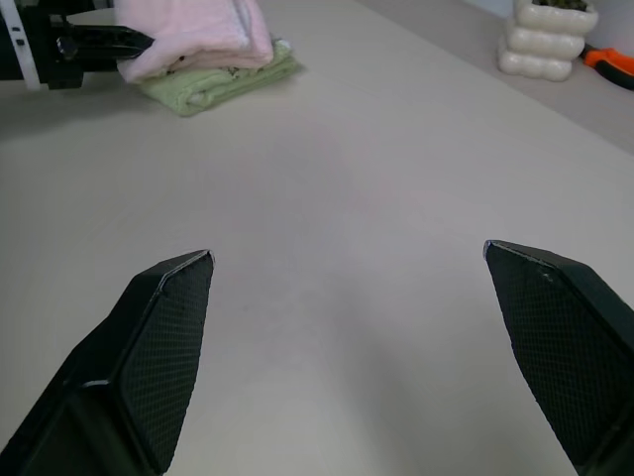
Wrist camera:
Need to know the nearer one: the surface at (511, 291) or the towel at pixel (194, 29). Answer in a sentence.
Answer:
Comparing how far the surface at (511, 291) and the towel at pixel (194, 29) are from the camera, the nearer is the surface at (511, 291).
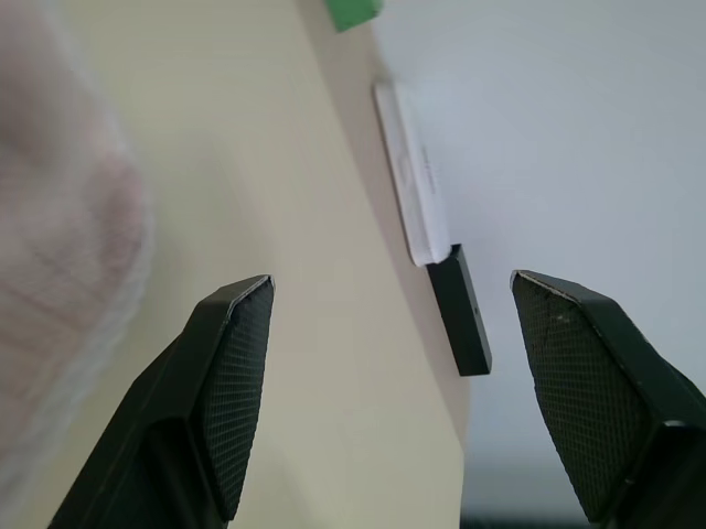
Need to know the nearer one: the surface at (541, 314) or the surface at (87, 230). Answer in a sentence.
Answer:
Comparing how far the surface at (541, 314) and the surface at (87, 230) are from the camera, the nearer is the surface at (541, 314).
